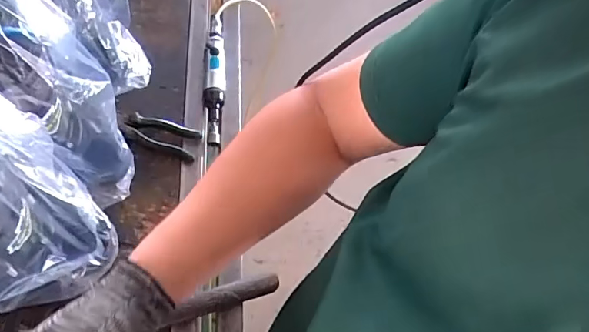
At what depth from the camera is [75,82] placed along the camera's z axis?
0.497 meters

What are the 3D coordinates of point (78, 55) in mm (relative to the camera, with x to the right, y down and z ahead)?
(-261, -134, 519)

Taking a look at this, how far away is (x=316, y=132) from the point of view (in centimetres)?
42.7

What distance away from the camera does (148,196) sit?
28.52 inches

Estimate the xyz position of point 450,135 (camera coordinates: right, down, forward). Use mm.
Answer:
(87, -19, 289)

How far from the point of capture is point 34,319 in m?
0.599

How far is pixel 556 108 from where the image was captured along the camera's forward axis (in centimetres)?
23.9

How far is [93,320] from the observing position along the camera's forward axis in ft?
1.100

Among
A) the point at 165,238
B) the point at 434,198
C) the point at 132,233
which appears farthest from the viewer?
the point at 132,233

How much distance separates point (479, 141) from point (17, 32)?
416 millimetres

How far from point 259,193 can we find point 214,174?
0.046m

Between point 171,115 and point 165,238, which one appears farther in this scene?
point 171,115

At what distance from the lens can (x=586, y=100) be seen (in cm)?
23.4

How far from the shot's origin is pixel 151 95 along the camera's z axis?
0.797 meters

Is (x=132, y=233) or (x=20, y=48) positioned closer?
(x=20, y=48)

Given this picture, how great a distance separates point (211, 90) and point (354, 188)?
305mm

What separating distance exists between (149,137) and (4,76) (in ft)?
1.135

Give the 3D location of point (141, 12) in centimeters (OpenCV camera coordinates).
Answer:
(-31.3, -31.2, 89.2)

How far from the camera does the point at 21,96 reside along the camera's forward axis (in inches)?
17.16

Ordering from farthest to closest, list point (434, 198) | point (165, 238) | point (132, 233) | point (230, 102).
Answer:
point (230, 102)
point (132, 233)
point (165, 238)
point (434, 198)

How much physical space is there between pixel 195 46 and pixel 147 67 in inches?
6.29

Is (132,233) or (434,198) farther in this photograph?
(132,233)

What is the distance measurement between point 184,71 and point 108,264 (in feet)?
1.409
